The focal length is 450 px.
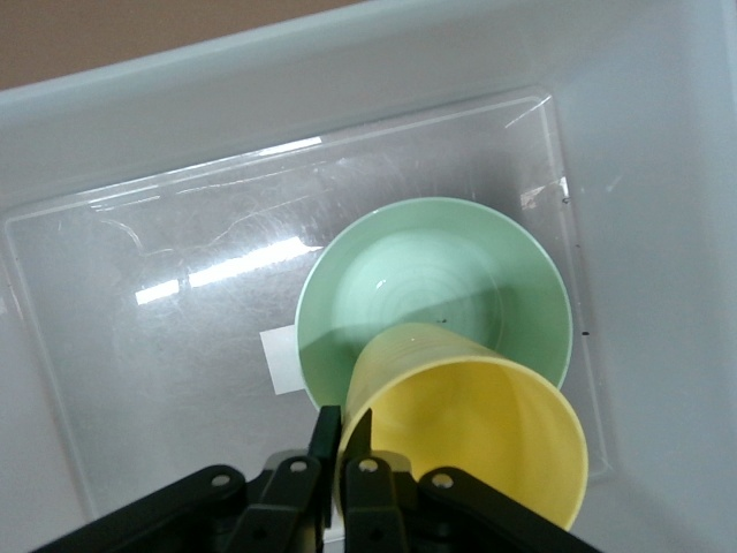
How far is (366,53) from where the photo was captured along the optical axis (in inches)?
5.95

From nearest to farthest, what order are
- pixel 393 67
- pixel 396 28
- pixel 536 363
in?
pixel 396 28 → pixel 393 67 → pixel 536 363

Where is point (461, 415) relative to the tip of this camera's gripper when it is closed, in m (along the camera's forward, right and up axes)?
(0.044, 0.052, 0.000)

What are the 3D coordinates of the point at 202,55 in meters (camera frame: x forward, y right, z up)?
(0.129, -0.050, 0.066)

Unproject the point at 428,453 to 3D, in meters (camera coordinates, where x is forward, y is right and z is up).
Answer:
(0.204, 0.026, -0.079)

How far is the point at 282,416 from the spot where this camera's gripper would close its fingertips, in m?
0.088

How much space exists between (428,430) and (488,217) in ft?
0.339

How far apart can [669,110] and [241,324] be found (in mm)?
209

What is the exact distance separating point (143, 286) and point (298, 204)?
0.093 meters

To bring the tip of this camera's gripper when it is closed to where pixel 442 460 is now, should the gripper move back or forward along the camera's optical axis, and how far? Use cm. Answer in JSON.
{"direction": "forward", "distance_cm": 3.4}

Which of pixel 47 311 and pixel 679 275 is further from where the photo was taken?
pixel 47 311

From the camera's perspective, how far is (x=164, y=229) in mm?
230

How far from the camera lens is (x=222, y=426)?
0.243 m

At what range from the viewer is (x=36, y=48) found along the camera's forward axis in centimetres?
22.1

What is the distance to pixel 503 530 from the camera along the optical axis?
0.092 m

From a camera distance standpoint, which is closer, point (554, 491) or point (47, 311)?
point (554, 491)

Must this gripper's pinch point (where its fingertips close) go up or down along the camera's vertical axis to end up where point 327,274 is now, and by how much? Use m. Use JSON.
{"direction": "up", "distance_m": 0.065}

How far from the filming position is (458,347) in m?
0.158

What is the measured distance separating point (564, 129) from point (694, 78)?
0.263ft

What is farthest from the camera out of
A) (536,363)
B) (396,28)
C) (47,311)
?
(47,311)

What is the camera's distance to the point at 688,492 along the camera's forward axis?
0.204 m

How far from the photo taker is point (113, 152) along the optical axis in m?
0.190

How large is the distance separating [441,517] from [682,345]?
13.7cm

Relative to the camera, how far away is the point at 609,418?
0.809 ft

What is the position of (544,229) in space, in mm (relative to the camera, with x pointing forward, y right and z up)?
(233, 90, 27)

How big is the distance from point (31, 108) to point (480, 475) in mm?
207

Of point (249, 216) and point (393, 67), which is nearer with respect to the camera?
point (393, 67)
